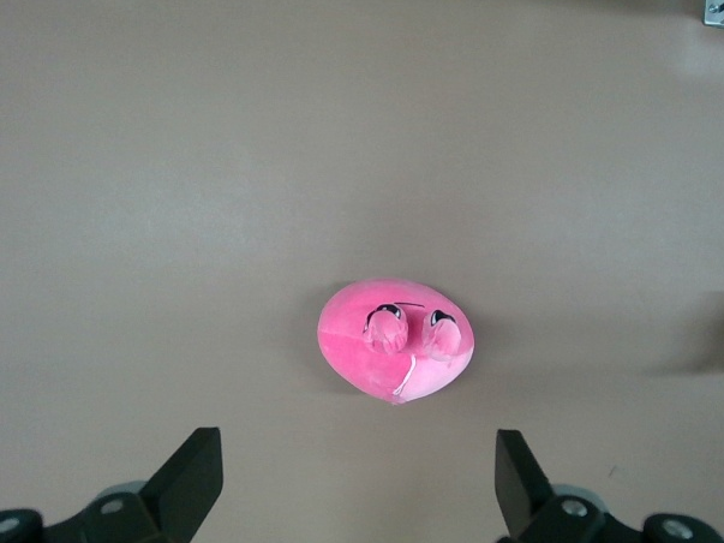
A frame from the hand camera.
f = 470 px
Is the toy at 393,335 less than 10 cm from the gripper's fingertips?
no
